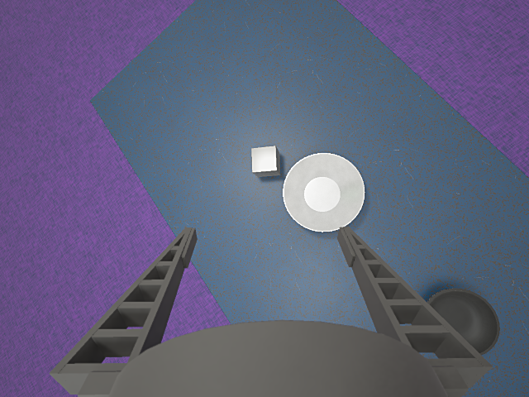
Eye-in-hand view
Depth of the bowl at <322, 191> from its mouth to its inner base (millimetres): 32 millimetres
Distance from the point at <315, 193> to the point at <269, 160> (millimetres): 96 millimetres
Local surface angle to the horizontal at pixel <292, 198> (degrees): 45 degrees
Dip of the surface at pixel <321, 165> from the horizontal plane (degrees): 45 degrees
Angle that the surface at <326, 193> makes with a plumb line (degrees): 90 degrees
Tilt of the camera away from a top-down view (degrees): 14 degrees
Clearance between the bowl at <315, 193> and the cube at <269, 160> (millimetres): 18 millimetres
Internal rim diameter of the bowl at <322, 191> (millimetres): 123 millimetres
